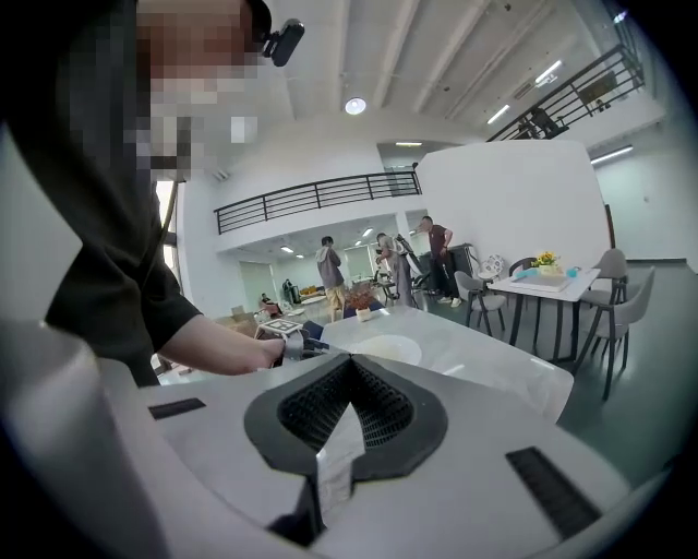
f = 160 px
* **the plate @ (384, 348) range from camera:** 0.30 metres.
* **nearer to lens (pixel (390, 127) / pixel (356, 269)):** Pixel (390, 127).
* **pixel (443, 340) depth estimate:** 0.60 metres.
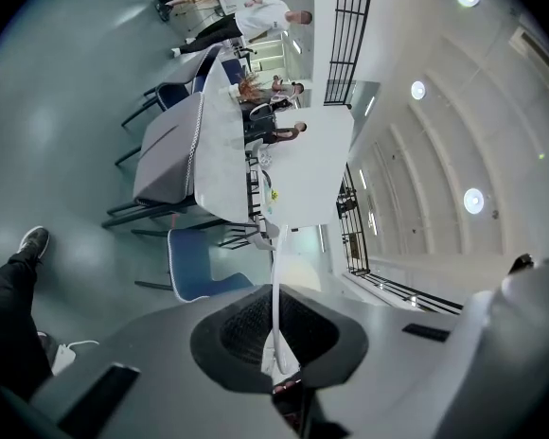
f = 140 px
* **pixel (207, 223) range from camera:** 1.06 metres.
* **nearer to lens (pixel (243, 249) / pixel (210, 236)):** Pixel (210, 236).
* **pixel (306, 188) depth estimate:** 3.67 metres.
